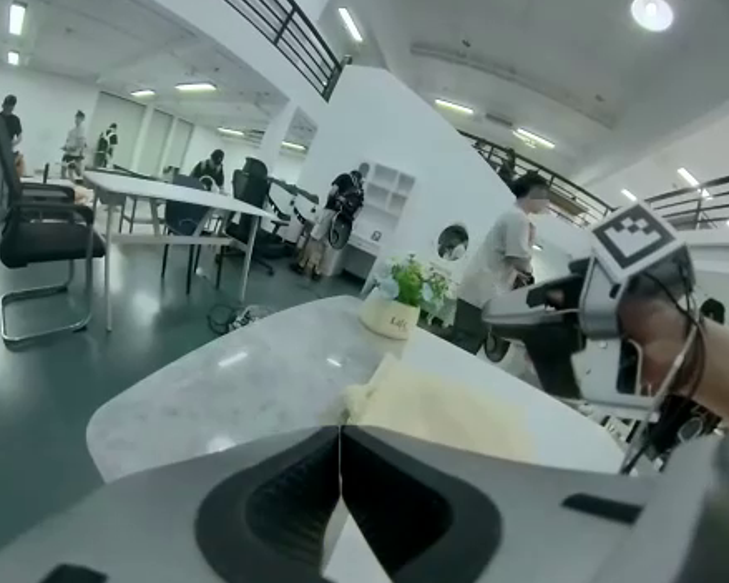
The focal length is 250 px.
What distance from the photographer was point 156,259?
1907mm

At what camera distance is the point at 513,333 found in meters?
0.23

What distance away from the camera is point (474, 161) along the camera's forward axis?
3.54m

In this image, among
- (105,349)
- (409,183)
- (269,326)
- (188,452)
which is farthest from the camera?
(409,183)

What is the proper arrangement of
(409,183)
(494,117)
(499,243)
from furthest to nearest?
(494,117) → (409,183) → (499,243)

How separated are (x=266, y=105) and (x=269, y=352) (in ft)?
16.70

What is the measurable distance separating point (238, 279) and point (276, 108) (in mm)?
3044

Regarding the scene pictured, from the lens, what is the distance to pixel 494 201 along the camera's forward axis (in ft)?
11.72

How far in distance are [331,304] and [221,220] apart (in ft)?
6.19

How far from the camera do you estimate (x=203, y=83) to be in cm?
301.5

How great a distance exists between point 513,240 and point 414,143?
3.08 m

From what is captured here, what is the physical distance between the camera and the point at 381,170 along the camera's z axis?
3803mm

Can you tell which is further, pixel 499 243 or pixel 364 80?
pixel 364 80

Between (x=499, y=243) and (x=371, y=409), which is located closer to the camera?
(x=371, y=409)

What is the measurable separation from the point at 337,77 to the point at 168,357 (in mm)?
5299

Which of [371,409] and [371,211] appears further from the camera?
[371,211]

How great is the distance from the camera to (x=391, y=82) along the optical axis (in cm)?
362.3

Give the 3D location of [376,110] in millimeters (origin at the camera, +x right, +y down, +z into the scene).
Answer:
(256, -3072, 3772)

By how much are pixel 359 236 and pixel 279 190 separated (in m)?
1.33

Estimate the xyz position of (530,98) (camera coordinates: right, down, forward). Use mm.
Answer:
(4426, -4987, 5087)

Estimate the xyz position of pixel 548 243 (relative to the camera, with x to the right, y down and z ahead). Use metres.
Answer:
(4.064, -1.069, 4.931)

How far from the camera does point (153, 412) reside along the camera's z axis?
0.15m

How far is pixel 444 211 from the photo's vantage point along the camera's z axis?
3.76 m
